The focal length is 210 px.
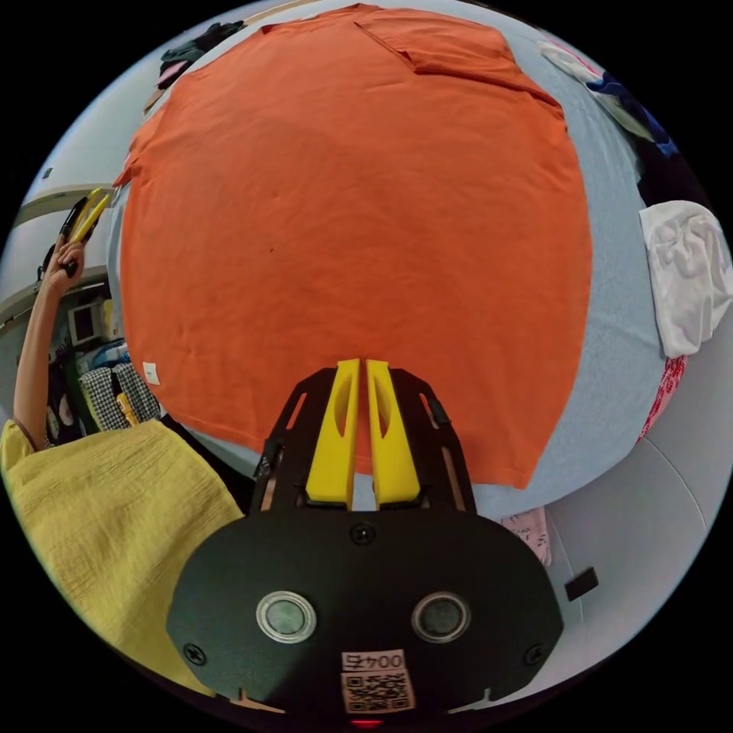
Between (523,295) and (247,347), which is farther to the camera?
(247,347)

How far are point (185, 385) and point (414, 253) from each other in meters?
0.373

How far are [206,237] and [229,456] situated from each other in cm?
33.9

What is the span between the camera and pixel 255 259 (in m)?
0.187

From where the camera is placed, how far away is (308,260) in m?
0.182

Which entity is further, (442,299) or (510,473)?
(510,473)

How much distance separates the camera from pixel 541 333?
168 mm

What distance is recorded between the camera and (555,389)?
0.182m

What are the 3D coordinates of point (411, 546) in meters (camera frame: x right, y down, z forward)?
(0.011, 0.044, 0.043)

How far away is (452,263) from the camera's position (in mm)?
164

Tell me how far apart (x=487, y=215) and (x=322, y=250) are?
0.155 meters

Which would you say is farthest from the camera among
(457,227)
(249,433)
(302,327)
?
(249,433)

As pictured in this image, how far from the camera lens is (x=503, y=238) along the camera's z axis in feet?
0.481

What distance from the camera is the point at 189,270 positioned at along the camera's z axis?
0.200m

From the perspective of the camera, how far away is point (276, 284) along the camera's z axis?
194 millimetres

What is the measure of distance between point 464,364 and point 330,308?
14.0cm

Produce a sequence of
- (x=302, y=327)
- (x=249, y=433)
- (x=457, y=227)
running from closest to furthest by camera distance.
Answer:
1. (x=457, y=227)
2. (x=302, y=327)
3. (x=249, y=433)

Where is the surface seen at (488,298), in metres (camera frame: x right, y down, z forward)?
(0.108, -0.068, 0.169)

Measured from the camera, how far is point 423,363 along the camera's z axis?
20.1 centimetres

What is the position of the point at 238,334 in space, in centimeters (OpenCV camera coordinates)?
(-15.2, -4.6, 22.0)

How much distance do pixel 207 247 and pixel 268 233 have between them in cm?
9.5

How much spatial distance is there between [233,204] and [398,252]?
19.7 centimetres

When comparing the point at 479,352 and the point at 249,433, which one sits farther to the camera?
the point at 249,433
